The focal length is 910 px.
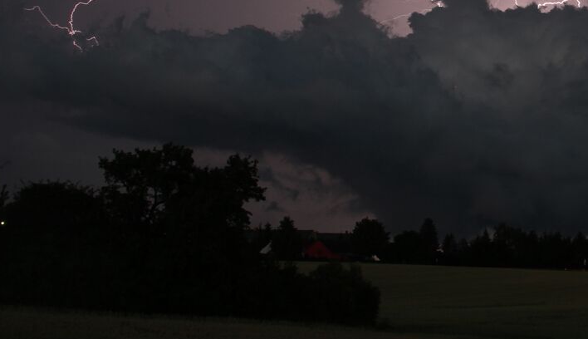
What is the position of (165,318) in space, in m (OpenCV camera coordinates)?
(-5.65, 6.59, 40.70)

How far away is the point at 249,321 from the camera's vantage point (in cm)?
4187

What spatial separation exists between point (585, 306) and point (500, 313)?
20.2 feet

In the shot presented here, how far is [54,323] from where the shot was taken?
103 ft

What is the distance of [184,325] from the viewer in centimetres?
3477

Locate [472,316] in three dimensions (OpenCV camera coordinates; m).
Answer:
(9.90, 8.15, 50.17)

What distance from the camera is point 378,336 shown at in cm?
3474

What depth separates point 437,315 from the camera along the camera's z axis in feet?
173

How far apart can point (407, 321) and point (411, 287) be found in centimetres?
3014

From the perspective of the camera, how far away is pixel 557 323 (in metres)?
44.3

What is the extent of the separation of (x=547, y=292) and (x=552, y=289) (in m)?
2.74

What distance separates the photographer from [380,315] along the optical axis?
54638 mm

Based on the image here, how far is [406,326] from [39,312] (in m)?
17.9

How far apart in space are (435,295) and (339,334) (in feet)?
123

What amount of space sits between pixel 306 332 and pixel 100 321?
25.5 ft

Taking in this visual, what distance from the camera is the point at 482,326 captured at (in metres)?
43.3

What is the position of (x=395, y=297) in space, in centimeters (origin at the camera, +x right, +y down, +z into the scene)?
(804, 1013, 7153)

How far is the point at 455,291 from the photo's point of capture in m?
73.2
